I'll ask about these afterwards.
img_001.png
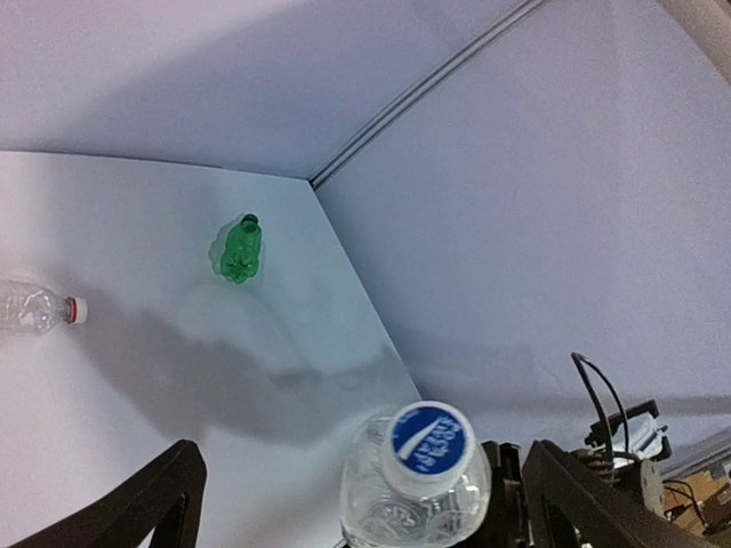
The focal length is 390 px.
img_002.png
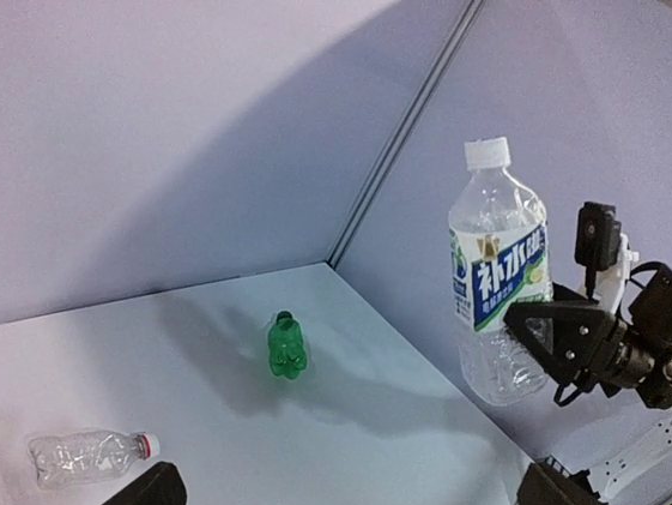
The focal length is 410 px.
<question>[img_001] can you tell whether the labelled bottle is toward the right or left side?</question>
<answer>Left.</answer>
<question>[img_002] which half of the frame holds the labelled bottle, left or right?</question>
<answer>Right.</answer>
